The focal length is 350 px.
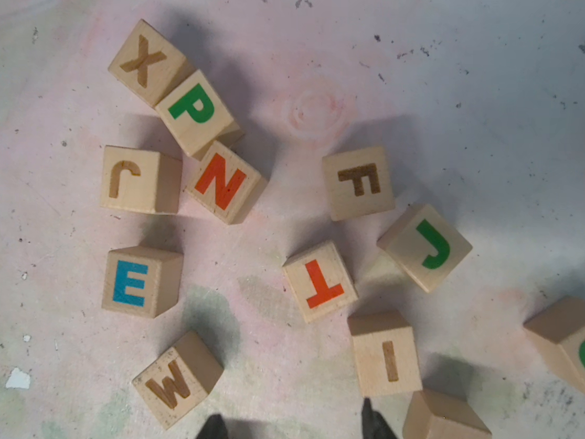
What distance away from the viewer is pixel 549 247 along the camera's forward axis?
0.195m

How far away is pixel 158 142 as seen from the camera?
0.682 feet

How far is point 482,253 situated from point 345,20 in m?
0.143

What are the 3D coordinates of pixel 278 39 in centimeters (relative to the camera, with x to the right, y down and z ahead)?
(-0.8, -9.5, 20.3)

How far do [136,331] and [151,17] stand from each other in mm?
173

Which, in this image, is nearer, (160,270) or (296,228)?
(160,270)

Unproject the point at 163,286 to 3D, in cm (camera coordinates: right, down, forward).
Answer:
(-6.8, 3.3, 18.5)

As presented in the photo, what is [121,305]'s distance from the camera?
0.180 meters

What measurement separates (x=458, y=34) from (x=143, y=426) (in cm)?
27.8

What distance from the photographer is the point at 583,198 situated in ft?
0.637

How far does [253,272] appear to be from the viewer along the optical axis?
205mm

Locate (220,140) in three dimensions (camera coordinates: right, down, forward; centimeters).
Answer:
(-3.8, -3.8, 18.6)

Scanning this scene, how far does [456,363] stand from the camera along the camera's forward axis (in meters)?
0.199

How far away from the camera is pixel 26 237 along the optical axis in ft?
0.702

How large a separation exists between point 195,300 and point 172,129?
0.301 ft

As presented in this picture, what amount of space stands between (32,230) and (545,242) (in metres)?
0.298

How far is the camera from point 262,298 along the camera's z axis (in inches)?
8.08

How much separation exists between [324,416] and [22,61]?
268 millimetres

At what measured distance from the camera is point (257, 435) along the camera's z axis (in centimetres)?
20.6

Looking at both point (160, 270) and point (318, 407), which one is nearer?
point (160, 270)

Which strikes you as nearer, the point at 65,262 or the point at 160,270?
the point at 160,270
